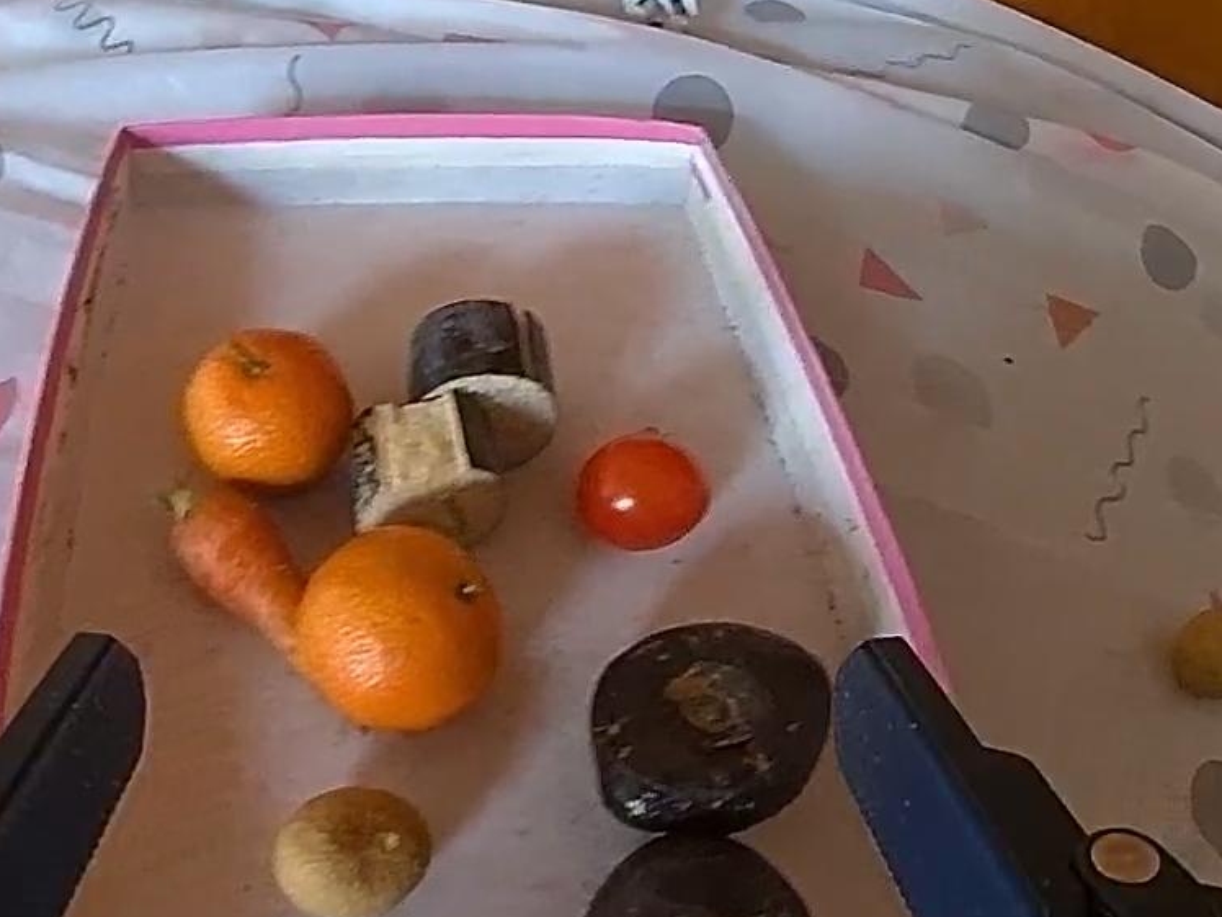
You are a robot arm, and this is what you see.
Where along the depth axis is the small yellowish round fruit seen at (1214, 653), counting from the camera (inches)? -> It's about 8.5 in away.
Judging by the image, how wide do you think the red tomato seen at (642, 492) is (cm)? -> About 3.2 cm across.
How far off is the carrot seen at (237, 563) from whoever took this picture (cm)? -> About 20.5 cm from the camera.
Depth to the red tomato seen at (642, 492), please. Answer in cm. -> Approximately 22.2 cm.
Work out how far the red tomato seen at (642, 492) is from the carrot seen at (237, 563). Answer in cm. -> The distance is about 9.0 cm.
